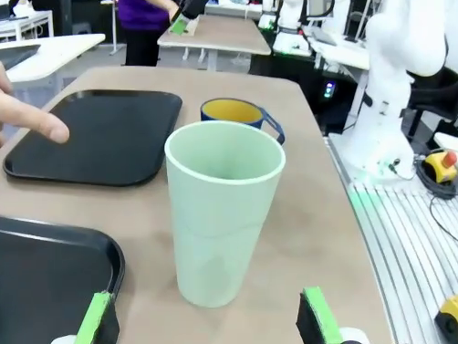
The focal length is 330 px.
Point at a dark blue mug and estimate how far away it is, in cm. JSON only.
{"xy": [237, 113], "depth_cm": 42.5}
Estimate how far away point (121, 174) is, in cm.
46.7
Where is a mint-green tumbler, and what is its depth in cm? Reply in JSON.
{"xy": [223, 211], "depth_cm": 21.8}
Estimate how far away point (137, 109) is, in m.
0.645
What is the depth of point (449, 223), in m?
0.675
